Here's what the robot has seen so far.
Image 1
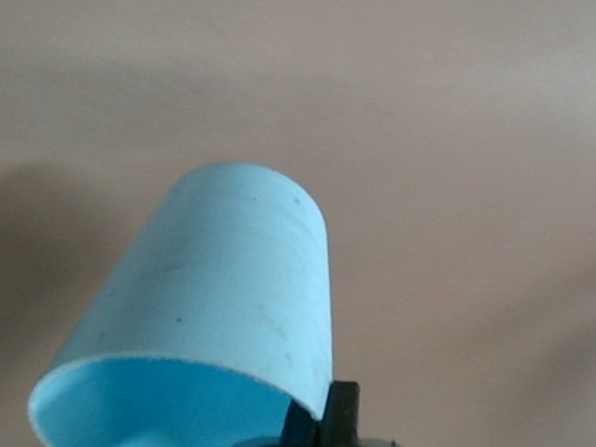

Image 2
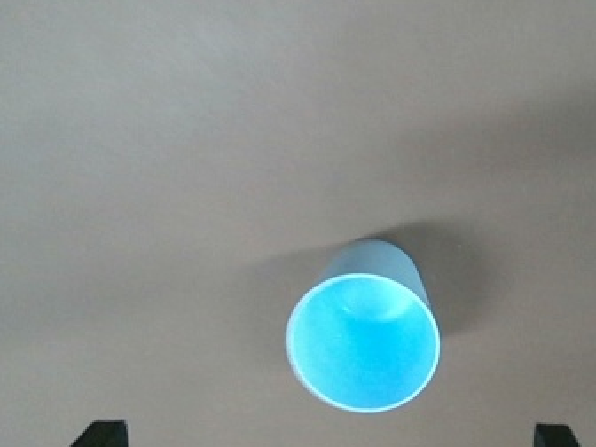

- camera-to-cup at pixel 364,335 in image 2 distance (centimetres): 42.1
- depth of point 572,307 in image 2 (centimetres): 40.5
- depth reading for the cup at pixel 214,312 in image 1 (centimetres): 13.3
